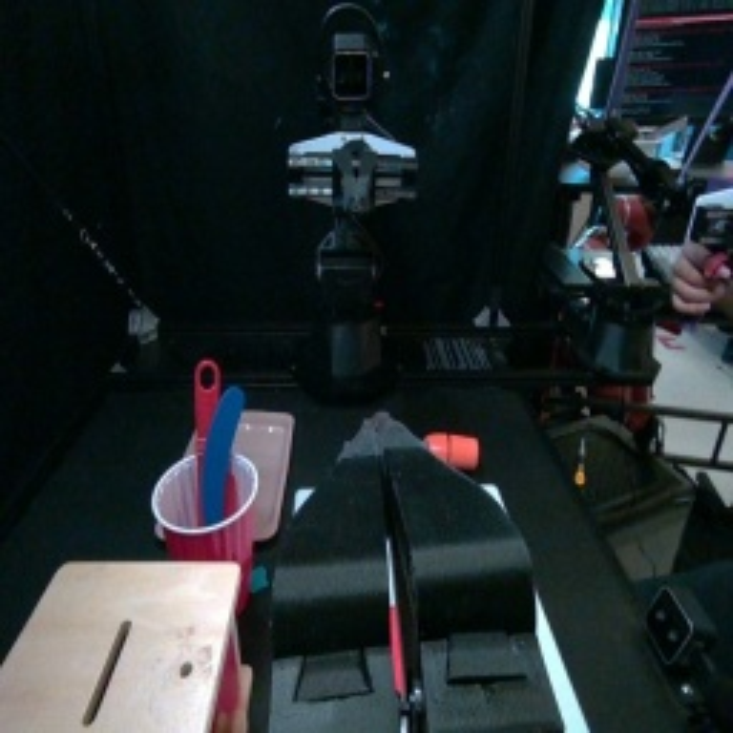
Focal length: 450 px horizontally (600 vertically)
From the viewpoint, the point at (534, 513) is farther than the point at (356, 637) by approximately 17.8 in.
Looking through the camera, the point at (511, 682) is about 2.6 in away.
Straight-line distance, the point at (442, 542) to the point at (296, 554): 1.0 in.
